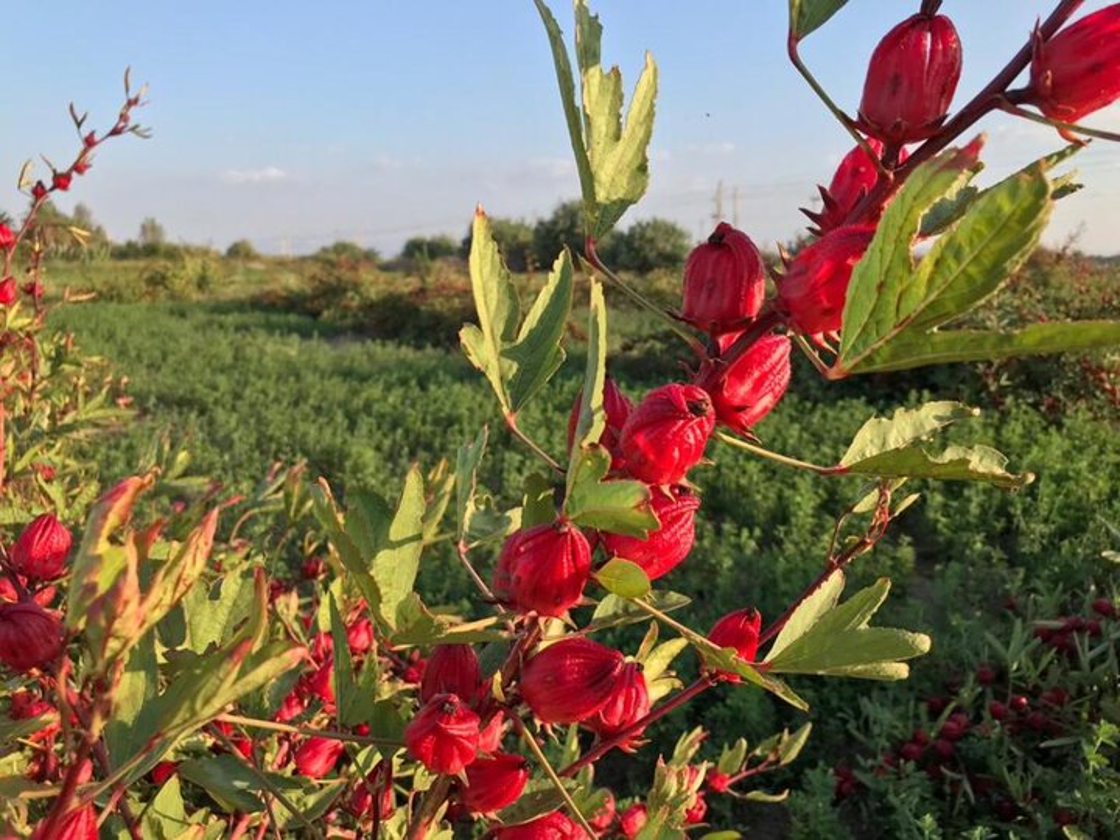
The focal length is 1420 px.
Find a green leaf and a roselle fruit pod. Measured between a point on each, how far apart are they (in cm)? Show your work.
Green leaf: pixel (895, 259), depth ≈ 38.8 cm
Roselle fruit pod: pixel (912, 80), depth ≈ 43.6 cm
Difference in the image plane ≈ 6.2 cm
Depth difference = 43.6 - 38.8 = 4.8 cm
Distance = √(difference in the image plane² + depth difference²) = √(6.2² + 4.8²) = 7.8 cm
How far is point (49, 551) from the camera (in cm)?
57.6
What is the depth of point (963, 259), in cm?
37.6
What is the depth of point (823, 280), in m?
0.43
